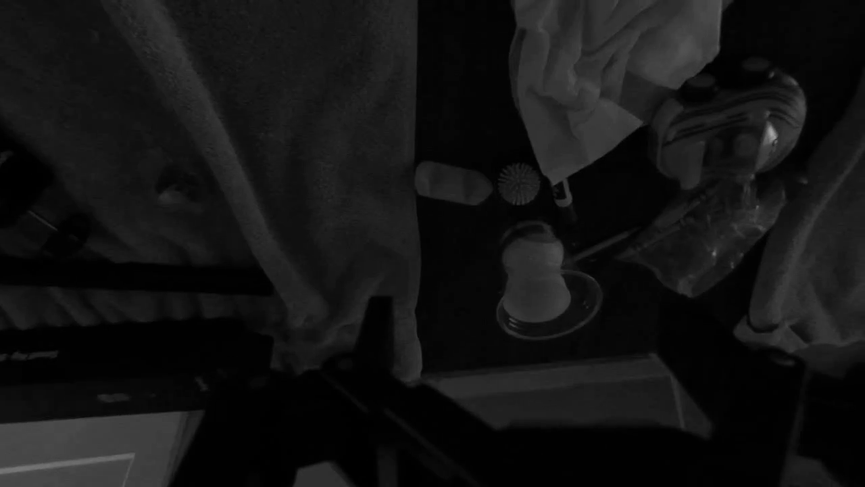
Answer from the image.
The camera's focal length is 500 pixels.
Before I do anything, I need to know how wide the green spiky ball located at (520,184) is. Around 3.9 cm.
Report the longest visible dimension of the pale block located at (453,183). Around 7.5 cm.
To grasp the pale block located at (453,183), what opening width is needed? Around 3.3 cm.
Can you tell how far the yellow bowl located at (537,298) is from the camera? Around 45.2 cm.
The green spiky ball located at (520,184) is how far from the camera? Around 45.0 cm.
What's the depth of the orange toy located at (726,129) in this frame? Around 39.7 cm.
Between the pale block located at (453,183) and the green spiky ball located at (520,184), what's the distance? Around 6.1 cm.
